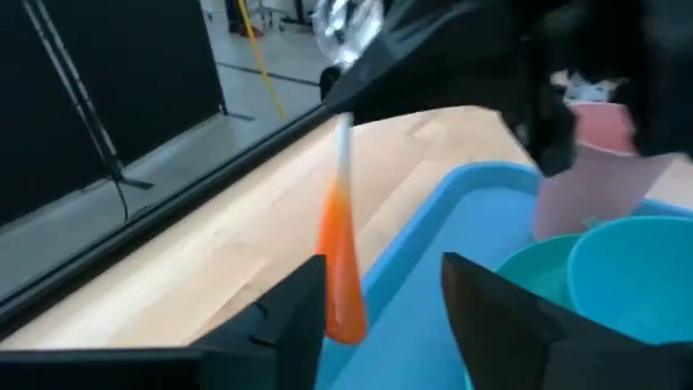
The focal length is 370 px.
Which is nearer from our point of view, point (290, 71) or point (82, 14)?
point (82, 14)

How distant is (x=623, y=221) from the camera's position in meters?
0.213

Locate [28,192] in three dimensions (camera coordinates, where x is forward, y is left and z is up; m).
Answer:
(1.603, 1.406, 0.010)

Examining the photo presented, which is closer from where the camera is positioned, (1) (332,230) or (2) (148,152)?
(1) (332,230)

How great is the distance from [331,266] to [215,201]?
0.295 m

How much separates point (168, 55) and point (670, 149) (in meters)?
2.354

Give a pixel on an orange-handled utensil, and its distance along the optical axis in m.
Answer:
[343,260], 0.125 m

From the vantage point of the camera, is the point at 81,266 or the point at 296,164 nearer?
the point at 81,266

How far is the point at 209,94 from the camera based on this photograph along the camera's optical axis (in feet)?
7.695

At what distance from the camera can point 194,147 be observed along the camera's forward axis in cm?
215.4

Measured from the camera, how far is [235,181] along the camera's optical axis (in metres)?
0.410

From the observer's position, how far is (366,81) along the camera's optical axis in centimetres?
14.9

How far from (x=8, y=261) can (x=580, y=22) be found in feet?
6.541

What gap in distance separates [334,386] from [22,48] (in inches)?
76.06

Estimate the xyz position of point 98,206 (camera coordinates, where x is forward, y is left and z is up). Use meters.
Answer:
(1.728, 1.180, -0.054)

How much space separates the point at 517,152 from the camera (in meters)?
0.444

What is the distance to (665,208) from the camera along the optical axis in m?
0.306

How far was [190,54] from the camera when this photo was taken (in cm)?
216.1
